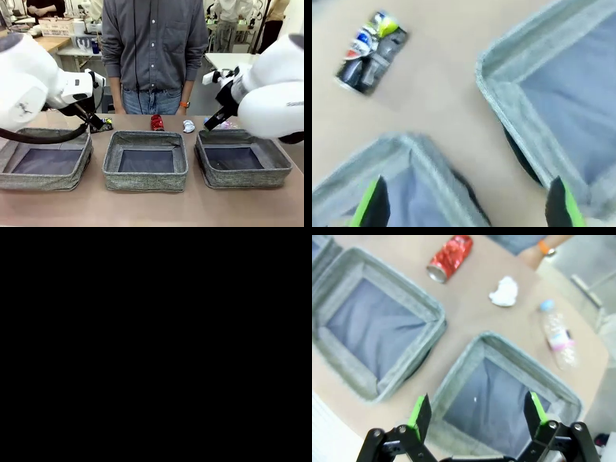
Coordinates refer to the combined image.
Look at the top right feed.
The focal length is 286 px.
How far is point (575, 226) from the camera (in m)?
0.099
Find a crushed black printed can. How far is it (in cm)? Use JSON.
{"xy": [372, 49], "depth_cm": 34.9}
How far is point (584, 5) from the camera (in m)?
0.315
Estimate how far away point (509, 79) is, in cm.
34.2
